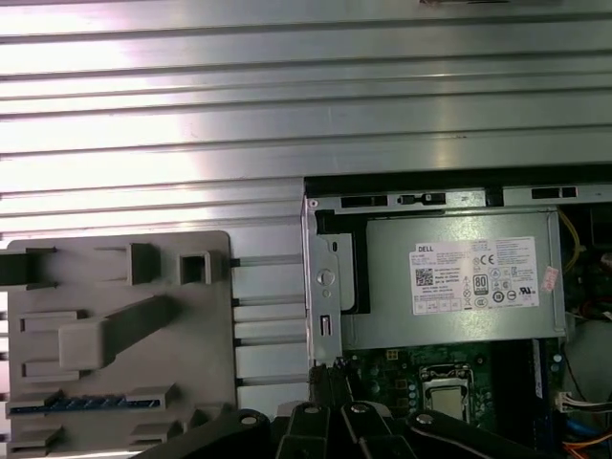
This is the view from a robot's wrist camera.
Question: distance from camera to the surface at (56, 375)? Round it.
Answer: Depth: 0.36 metres.

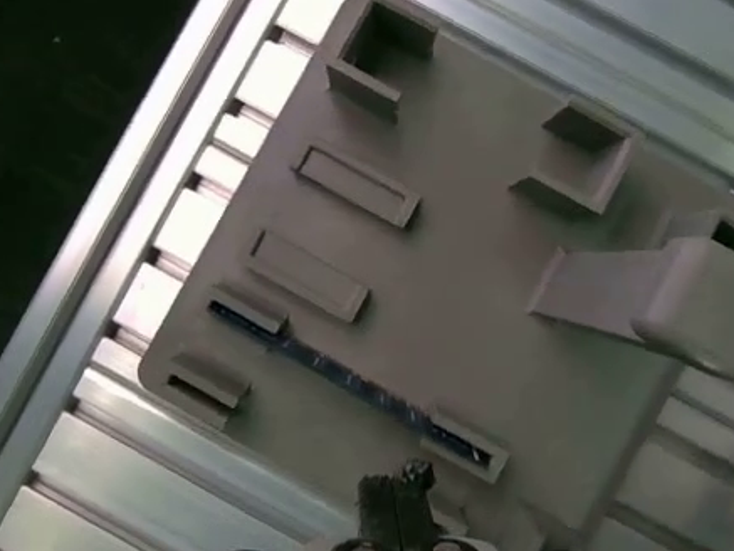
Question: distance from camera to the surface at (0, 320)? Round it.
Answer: Depth: 1.11 metres.

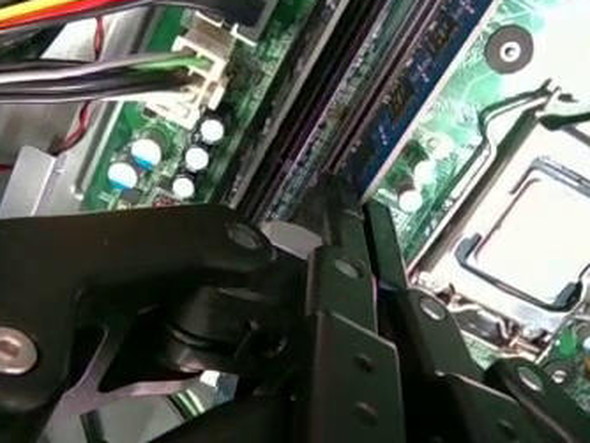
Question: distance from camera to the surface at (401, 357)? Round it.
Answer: Depth: 0.12 metres.

